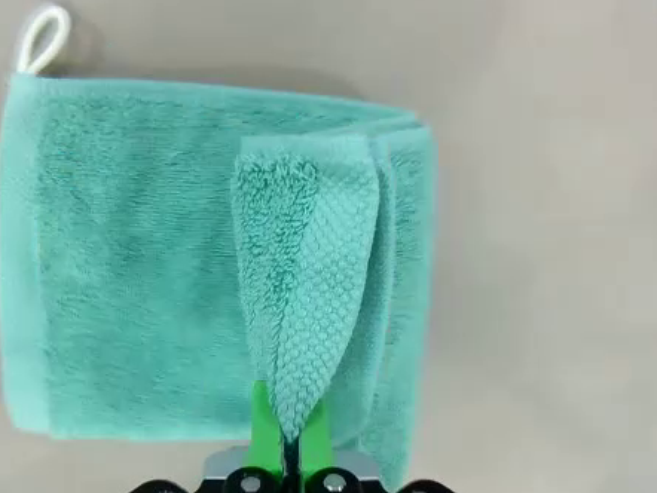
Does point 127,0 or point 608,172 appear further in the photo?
point 608,172

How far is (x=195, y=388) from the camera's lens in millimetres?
258

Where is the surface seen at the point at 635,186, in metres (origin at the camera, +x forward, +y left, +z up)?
(0.301, -0.194, 0.039)

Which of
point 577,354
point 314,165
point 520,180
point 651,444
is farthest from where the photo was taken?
point 651,444

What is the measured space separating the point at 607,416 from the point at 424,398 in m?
0.171

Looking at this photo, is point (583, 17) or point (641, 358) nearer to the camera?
point (583, 17)

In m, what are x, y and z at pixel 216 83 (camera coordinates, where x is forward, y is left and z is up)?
(0.224, 0.048, 0.071)

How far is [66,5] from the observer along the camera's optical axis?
196mm

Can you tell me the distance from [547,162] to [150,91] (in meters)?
0.207

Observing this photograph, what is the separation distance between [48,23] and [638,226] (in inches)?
13.78

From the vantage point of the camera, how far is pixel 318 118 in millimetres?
234

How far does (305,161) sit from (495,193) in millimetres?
174

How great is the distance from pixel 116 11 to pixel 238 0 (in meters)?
0.053

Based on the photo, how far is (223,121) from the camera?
225 millimetres

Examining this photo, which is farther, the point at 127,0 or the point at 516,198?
the point at 516,198

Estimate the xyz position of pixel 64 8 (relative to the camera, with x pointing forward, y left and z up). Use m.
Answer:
(0.197, 0.111, 0.105)

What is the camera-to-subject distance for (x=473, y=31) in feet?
0.812

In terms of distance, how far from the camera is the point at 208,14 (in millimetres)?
214

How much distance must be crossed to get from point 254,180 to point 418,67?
0.146 meters

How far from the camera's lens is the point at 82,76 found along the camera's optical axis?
20.7 cm

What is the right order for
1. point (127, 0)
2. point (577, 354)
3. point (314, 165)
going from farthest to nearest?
point (577, 354)
point (127, 0)
point (314, 165)

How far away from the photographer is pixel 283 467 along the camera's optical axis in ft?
0.368

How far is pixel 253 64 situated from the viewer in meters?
0.226
